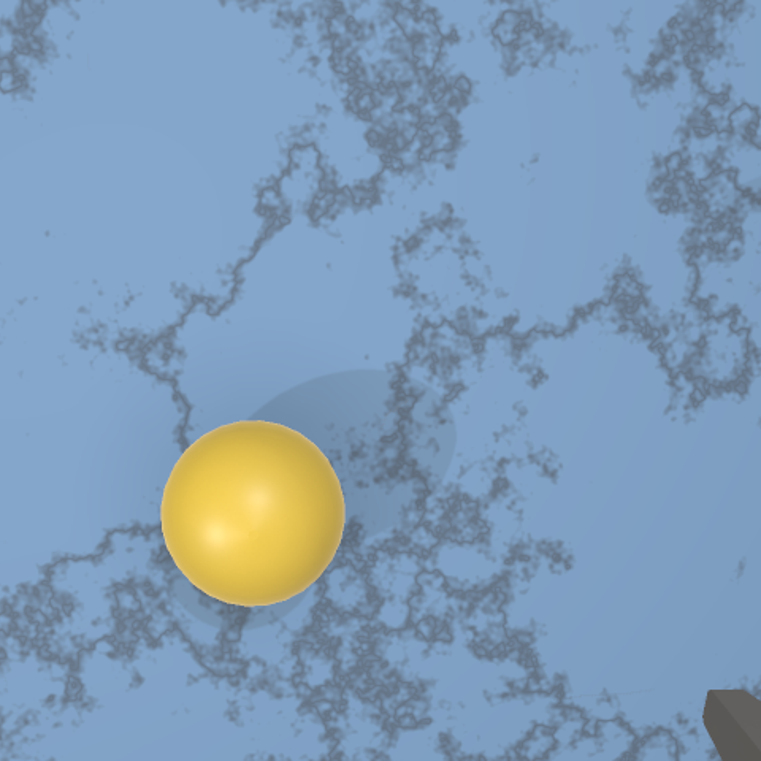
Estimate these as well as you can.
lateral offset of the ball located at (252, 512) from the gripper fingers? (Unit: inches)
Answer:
0.4 inches left.
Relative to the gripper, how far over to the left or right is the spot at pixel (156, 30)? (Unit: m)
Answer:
Something like 0.043 meters left.
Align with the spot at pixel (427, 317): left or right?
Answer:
Hmm, right.
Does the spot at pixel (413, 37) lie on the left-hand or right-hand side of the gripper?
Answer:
I'm going with right.
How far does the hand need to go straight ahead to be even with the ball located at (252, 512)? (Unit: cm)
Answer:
Still 12.9 centimeters.
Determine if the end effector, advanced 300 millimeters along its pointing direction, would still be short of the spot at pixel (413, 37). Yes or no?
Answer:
no
